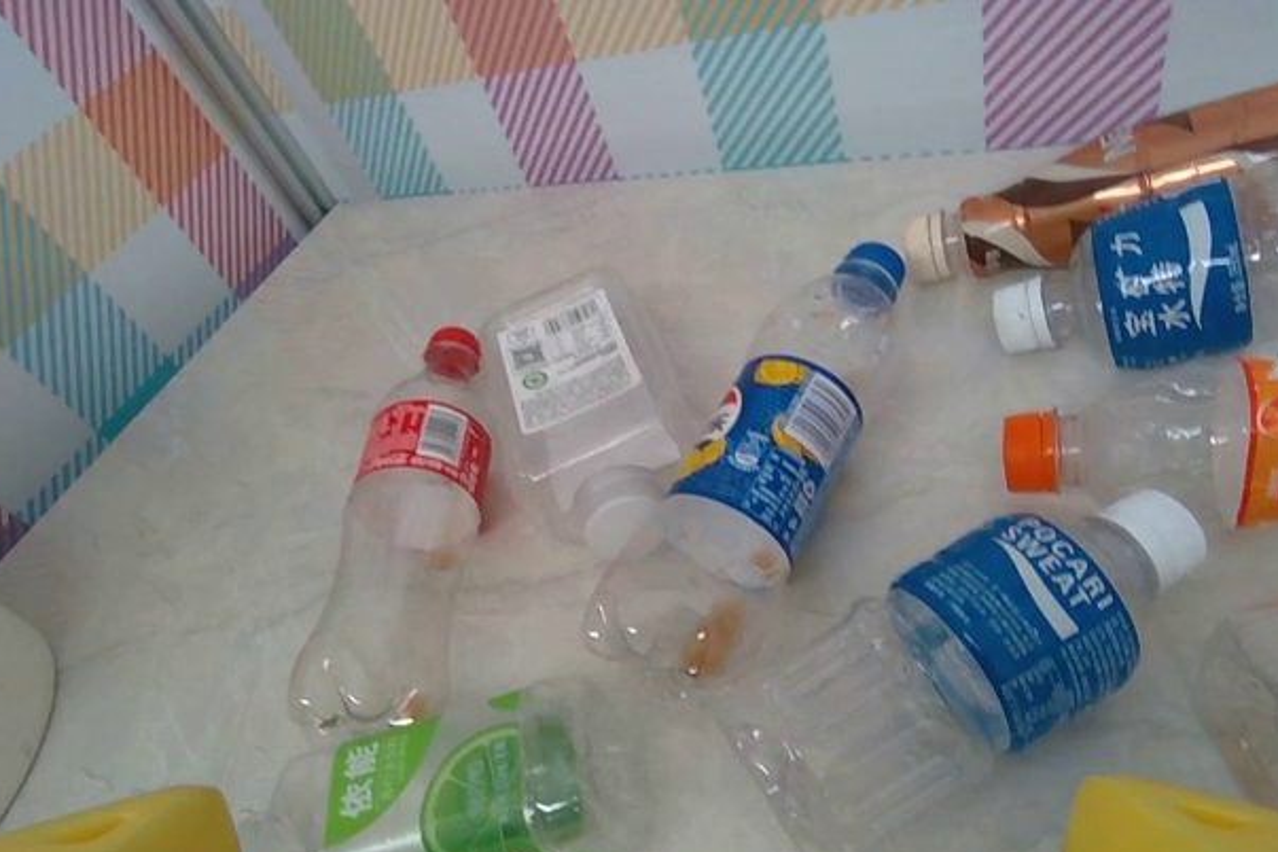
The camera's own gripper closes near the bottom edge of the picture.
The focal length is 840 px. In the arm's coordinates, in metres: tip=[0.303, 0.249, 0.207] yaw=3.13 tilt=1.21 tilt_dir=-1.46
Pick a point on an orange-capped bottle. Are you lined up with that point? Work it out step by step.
Orange-capped bottle: at (1154, 446)
Where the gripper would land if lowered straight down: below the picture
Gap right in the picture ≈ 0.131 m
Gap up in the picture ≈ 0.165 m
Picture right, in the arm's axes = (cos(yaw), sin(yaw)) = (cos(3.13), sin(3.13)) = (-1.000, 0.012)
Picture up, in the arm's axes = (-sin(yaw), cos(yaw)) = (-0.012, -1.000)
Move = gap right × picture right + gap up × picture up = 0.131 × (-1.000, 0.012) + 0.165 × (-0.012, -1.000) = (-0.133, -0.163) m
New position = tip + move = (0.303, 0.249) + (-0.133, -0.163) = (0.170, 0.086) m
Length of the move = √((-0.133)² + (-0.163)²) = 0.210 m
Lined up (within 0.02 m)? 0.210 ≥ 0.02, so no
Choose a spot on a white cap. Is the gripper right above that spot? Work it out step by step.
White cap: at (1160, 539)
Where the gripper would land if lowered straight down: below the picture
Gap right in the picture ≈ 0.119 m
Gap up in the picture ≈ 0.127 m
Picture right, in the arm's axes = (cos(yaw), sin(yaw)) = (cos(3.13), sin(3.13)) = (-1.000, 0.012)
Picture up, in the arm's axes = (-sin(yaw), cos(yaw)) = (-0.012, -1.000)
Move = gap right × picture right + gap up × picture up = 0.119 × (-1.000, 0.012) + 0.127 × (-0.012, -1.000) = (-0.121, -0.126) m
New position = tip + move = (0.303, 0.249) + (-0.121, -0.126) = (0.182, 0.123) m
Length of the move = √((-0.121)² + (-0.126)²) = 0.175 m
Lined up (within 0.02 m)? 0.175 ≥ 0.02, so no
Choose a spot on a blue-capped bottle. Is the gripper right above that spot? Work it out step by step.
Blue-capped bottle: at (772, 435)
Where the gripper would land if lowered straight down: below the picture
Gap right in the picture ≈ 0.009 m
Gap up in the picture ≈ 0.198 m
Picture right, in the arm's axes = (cos(yaw), sin(yaw)) = (cos(3.13), sin(3.13)) = (-1.000, 0.012)
Picture up, in the arm's axes = (-sin(yaw), cos(yaw)) = (-0.012, -1.000)
Move = gap right × picture right + gap up × picture up = 0.009 × (-1.000, 0.012) + 0.198 × (-0.012, -1.000) = (-0.011, -0.198) m
New position = tip + move = (0.303, 0.249) + (-0.011, -0.198) = (0.292, 0.051) m
Length of the move = √((-0.011)² + (-0.198)²) = 0.198 m
Lined up (within 0.02 m)? 0.198 ≥ 0.02, so no
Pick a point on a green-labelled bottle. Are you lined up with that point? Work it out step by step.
Green-labelled bottle: at (444, 817)
Where the gripper would land if lowered straight down: below the picture
Gap right in the picture ≈ -0.114 m
Gap up in the picture ≈ 0.069 m
Picture right, in the arm's axes = (cos(yaw), sin(yaw)) = (cos(3.13), sin(3.13)) = (-1.000, 0.012)
Picture up, in the arm's axes = (-sin(yaw), cos(yaw)) = (-0.012, -1.000)
Move = gap right × picture right + gap up × picture up = -0.114 × (-1.000, 0.012) + 0.069 × (-0.012, -1.000) = (0.113, -0.070) m
New position = tip + move = (0.303, 0.249) + (0.113, -0.070) = (0.416, 0.179) m
Length of the move = √(0.113² + (-0.070)²) = 0.133 m
Lined up (within 0.02 m)? 0.133 ≥ 0.02, so no
